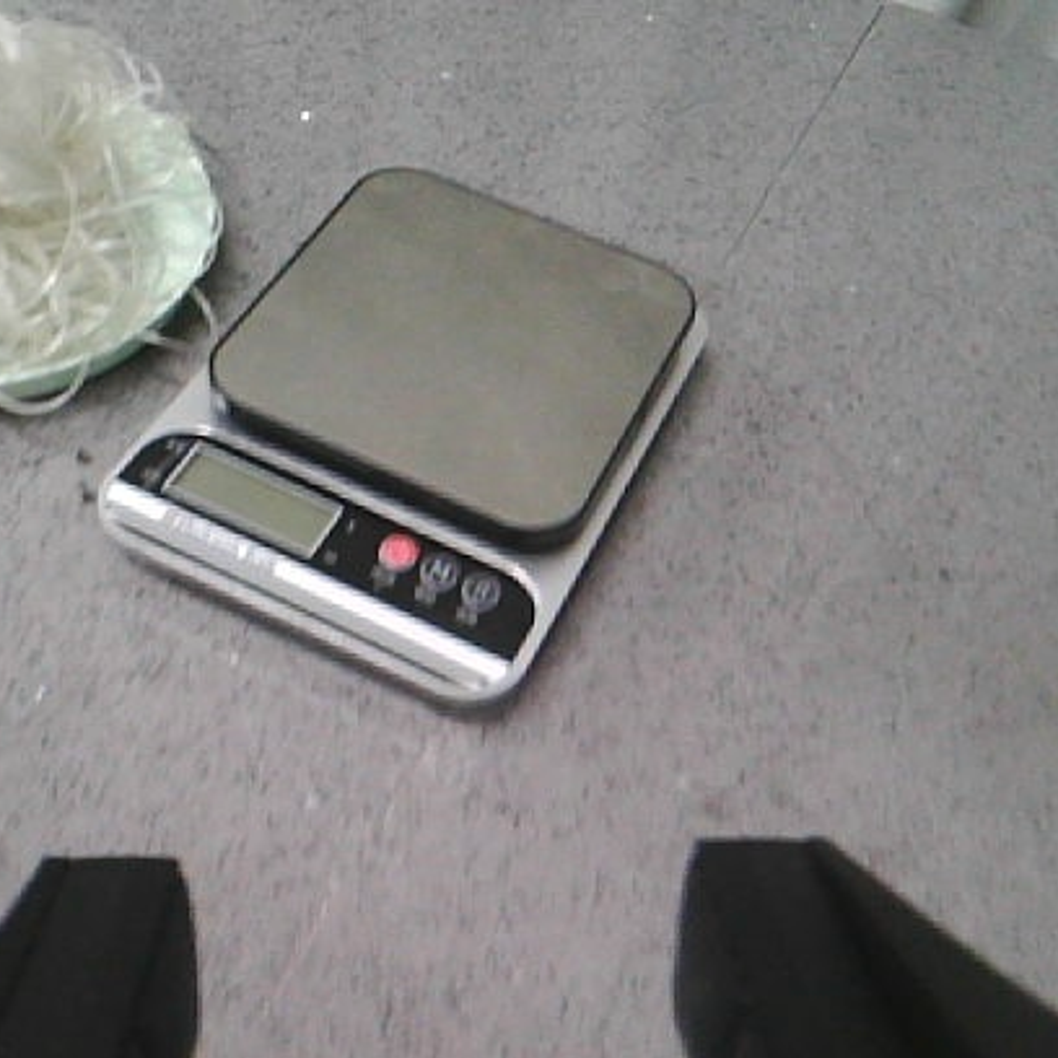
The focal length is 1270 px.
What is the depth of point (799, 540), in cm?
45.6
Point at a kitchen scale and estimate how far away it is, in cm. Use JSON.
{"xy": [395, 465], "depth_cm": 40.8}
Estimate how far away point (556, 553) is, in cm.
41.2
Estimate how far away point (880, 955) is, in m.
0.09
